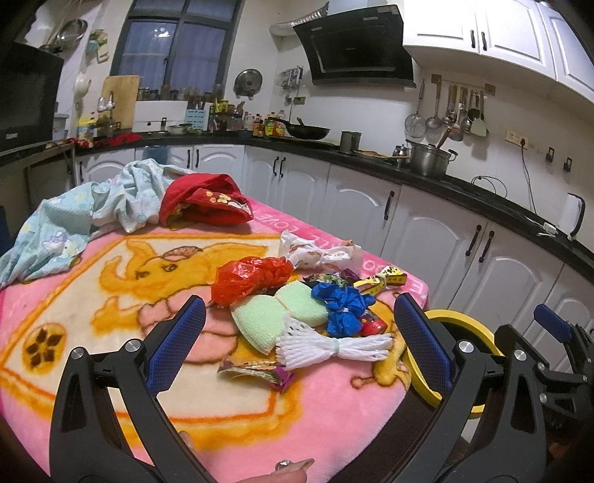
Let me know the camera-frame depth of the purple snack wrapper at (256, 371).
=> 0.197 m
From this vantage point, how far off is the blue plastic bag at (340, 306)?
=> 0.282 m
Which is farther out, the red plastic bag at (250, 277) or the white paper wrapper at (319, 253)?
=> the white paper wrapper
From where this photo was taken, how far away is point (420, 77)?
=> 1.052 m
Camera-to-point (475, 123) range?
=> 0.854 m
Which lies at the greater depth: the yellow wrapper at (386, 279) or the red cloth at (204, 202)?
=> the red cloth
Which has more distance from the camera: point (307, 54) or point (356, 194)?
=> point (307, 54)
